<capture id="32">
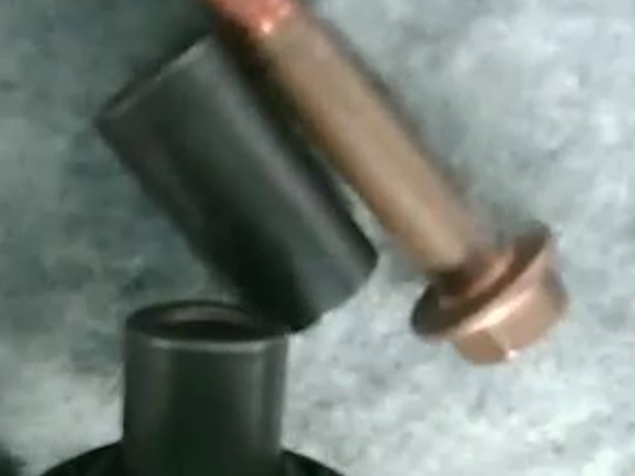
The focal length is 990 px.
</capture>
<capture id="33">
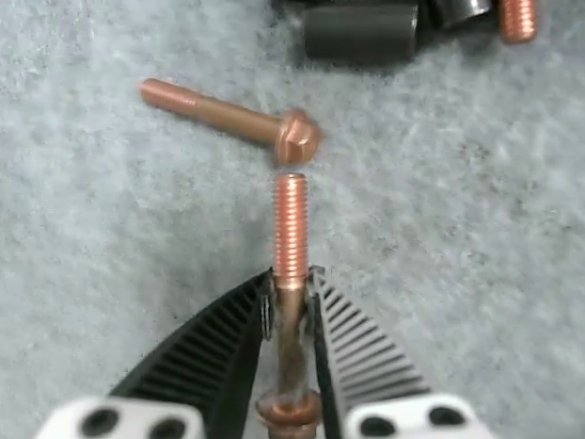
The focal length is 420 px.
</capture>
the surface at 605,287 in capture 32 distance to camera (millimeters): 134
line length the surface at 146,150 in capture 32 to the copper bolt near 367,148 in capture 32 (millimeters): 25
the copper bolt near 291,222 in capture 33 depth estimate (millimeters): 124
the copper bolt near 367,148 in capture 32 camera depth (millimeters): 115
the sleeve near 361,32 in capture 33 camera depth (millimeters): 128
